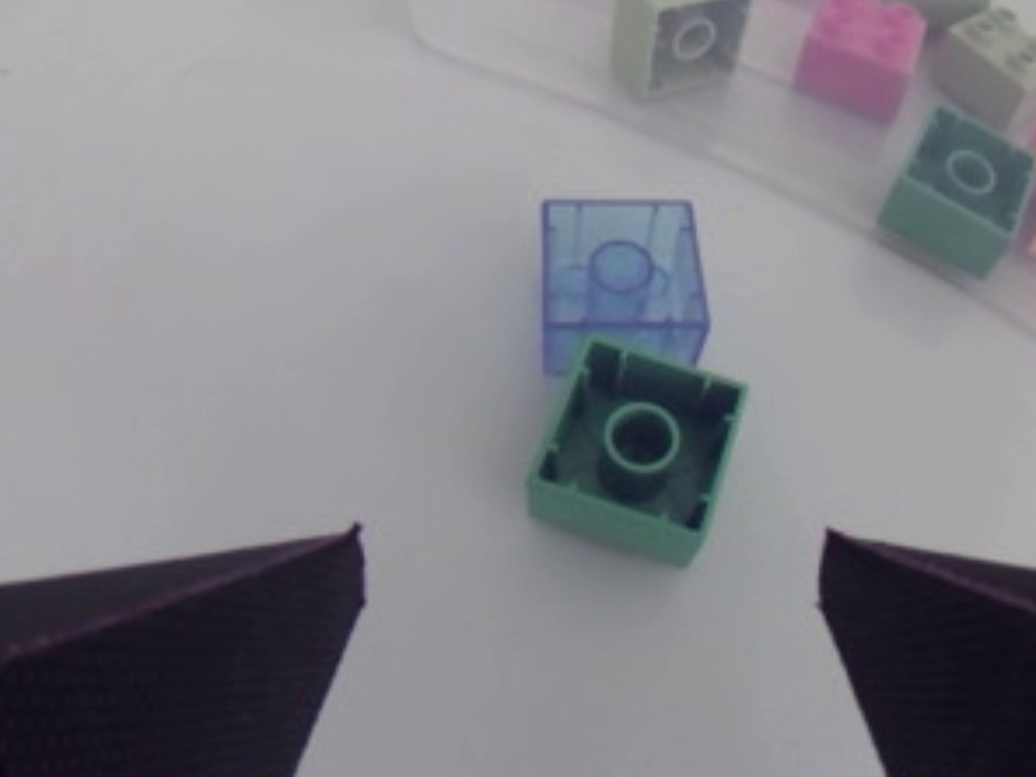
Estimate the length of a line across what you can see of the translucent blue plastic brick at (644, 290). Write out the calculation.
Real size ≈ 3.2 cm
Edge pixels: (540, 290), (705, 290)
Size in the image = 705 − 540 = 165 px
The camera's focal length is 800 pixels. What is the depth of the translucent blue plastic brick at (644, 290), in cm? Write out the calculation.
Distance = focal length × real size / size in the image = 800 × 3.2 / 165 = 15.5 cm
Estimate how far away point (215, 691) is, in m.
0.06
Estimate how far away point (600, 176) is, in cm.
19.7
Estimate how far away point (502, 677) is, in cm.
13.5
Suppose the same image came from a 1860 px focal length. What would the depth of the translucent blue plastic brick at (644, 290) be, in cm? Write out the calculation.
Distance = focal length × real size / size in the image = 1860 × 3.2 / 165 = 36.1 cm
